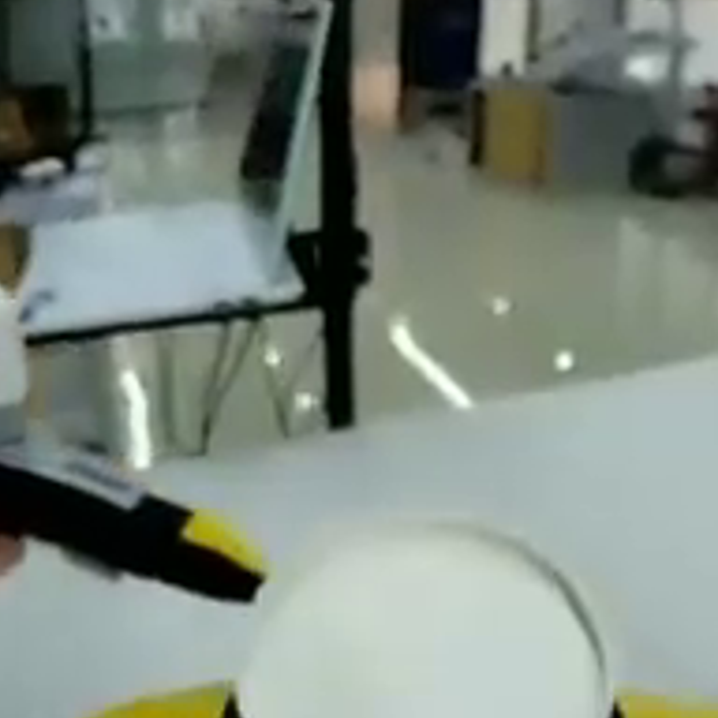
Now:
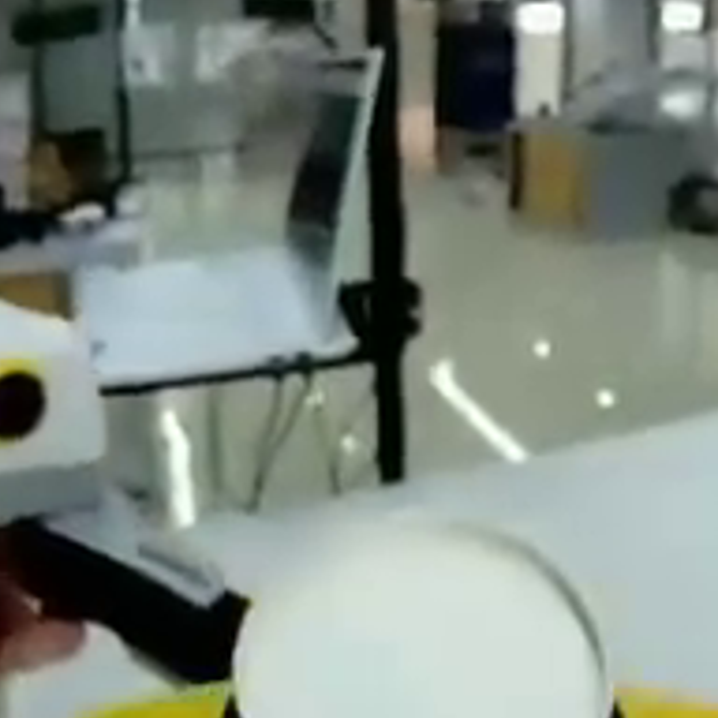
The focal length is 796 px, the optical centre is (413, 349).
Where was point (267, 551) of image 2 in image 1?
[218, 493]
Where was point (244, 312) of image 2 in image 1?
[196, 260]
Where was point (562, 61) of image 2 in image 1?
[528, 22]
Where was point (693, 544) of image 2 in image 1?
[635, 492]
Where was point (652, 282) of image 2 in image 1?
[611, 243]
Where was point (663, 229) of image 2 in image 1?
[624, 191]
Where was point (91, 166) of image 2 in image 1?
[53, 124]
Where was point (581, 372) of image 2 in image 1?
[538, 329]
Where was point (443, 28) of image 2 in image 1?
out of view
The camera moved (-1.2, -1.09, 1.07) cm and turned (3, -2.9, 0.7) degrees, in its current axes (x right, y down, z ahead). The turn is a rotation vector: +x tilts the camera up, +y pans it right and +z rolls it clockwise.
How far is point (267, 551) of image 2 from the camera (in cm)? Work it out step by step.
Same point in image 1: (218, 493)
Lens distortion: too large to triangulate
Depth by eye ~ 64.7 cm
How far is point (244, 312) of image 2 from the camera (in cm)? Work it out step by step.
Same point in image 1: (196, 260)
Lens distortion: too large to triangulate
Depth by eye ~ 76.7 cm
